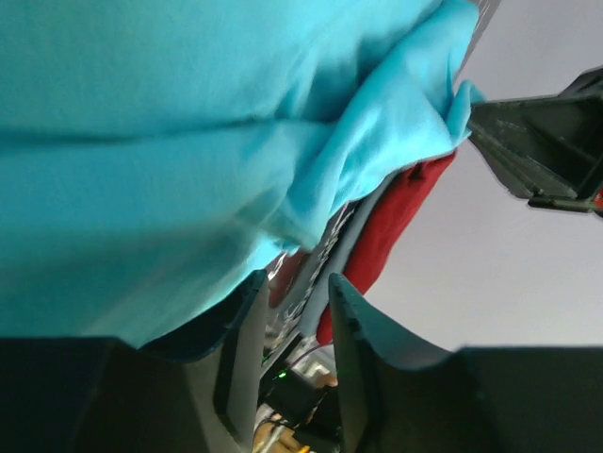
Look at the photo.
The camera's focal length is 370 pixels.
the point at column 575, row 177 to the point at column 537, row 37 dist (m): 0.354
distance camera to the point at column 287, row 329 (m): 0.448
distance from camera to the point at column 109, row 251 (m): 0.072
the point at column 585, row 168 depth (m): 0.211
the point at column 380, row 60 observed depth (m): 0.146
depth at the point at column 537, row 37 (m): 0.460
